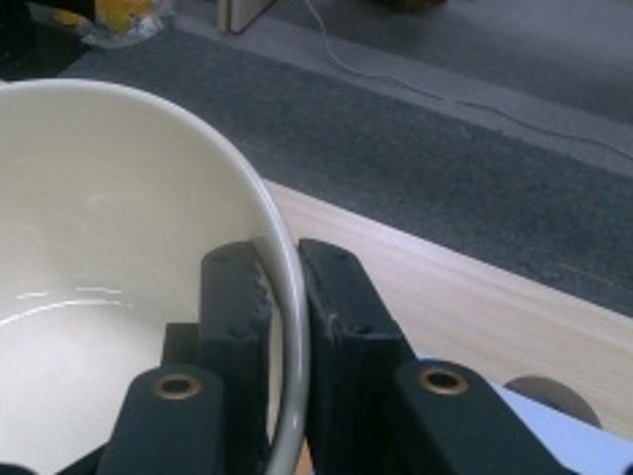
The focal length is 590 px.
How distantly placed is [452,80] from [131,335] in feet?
5.232

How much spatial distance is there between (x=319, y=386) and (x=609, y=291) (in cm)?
127.1

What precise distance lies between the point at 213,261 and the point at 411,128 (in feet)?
4.703

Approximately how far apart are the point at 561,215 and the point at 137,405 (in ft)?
4.557

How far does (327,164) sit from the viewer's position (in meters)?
1.360

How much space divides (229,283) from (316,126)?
1383 millimetres

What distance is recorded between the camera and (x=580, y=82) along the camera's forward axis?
1709 mm

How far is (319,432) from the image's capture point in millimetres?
79

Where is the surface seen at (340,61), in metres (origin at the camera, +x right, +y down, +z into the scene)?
(0.059, -0.480, 1.646)

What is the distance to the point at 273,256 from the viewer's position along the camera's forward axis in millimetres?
96

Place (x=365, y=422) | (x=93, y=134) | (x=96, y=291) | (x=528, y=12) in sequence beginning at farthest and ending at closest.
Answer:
(x=528, y=12) → (x=96, y=291) → (x=93, y=134) → (x=365, y=422)

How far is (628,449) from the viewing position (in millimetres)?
271

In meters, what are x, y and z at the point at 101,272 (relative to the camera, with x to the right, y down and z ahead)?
(-0.065, 0.011, 0.172)

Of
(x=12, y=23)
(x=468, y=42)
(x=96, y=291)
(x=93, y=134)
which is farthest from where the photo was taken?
(x=468, y=42)

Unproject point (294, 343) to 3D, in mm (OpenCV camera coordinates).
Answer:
(-3, 15, 85)

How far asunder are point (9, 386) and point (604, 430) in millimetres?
269

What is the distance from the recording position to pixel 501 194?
137.0 cm

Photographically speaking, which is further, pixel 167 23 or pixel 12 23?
pixel 167 23

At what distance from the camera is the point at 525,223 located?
1316mm

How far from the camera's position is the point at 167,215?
158 millimetres

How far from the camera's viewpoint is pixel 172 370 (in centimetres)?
7.0

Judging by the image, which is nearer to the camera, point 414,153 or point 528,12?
point 414,153

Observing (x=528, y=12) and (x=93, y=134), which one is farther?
(x=528, y=12)
